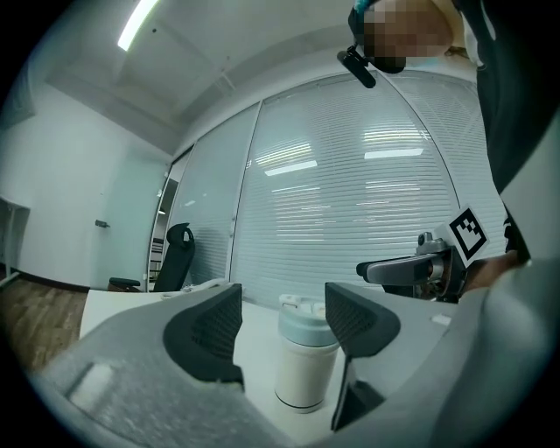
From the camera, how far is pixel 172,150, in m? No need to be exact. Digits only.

1.83

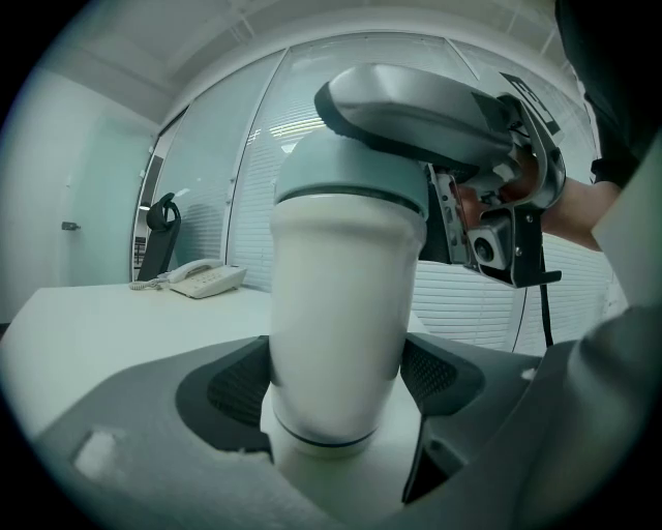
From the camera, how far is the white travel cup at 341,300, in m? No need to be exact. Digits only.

0.05

